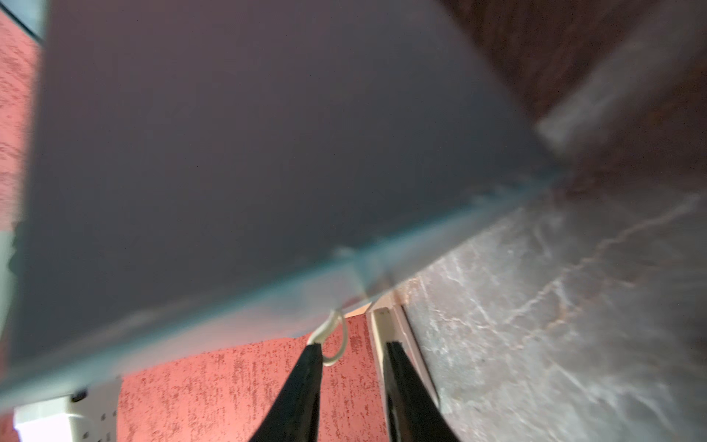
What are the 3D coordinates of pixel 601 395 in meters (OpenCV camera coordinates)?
(0.083, 0.055, 0.081)

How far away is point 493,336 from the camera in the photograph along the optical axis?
132mm

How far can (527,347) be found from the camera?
0.110 metres

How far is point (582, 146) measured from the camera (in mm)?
75

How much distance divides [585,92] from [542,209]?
3.7 centimetres

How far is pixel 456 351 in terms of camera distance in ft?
0.584

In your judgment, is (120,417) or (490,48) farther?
(120,417)

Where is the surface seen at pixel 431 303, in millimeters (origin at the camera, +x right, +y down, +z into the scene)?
(70, 68, 209)

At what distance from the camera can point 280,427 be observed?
0.192ft

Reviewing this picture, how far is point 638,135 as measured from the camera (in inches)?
2.45

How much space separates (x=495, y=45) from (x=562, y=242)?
0.255 ft

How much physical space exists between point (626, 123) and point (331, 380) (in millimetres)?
721

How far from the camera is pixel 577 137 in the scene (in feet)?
0.251

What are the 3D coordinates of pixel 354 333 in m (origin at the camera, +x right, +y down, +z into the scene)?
(0.018, 0.301, 0.684)

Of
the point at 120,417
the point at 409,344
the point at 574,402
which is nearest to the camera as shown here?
the point at 574,402

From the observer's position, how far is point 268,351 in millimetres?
658

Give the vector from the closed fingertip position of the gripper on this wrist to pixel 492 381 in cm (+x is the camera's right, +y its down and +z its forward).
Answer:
(8.1, 3.6, 4.3)

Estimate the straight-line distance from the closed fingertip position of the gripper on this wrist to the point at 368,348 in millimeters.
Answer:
644

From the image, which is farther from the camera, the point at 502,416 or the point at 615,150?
the point at 502,416

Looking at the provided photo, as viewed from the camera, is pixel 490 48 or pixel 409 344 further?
pixel 409 344

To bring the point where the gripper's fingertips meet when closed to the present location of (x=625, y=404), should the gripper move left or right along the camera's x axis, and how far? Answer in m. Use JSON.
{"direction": "right", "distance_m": 0.083}

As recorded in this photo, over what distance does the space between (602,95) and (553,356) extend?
8.8 centimetres

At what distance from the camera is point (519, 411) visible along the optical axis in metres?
0.121

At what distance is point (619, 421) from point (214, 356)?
773 millimetres

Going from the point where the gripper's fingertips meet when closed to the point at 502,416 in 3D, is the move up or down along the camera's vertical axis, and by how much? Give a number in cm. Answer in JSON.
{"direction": "down", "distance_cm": 5.1}

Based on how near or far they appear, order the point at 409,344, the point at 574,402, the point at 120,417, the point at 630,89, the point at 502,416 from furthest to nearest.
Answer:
the point at 120,417 > the point at 409,344 > the point at 502,416 > the point at 574,402 > the point at 630,89

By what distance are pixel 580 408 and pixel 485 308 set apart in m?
0.051
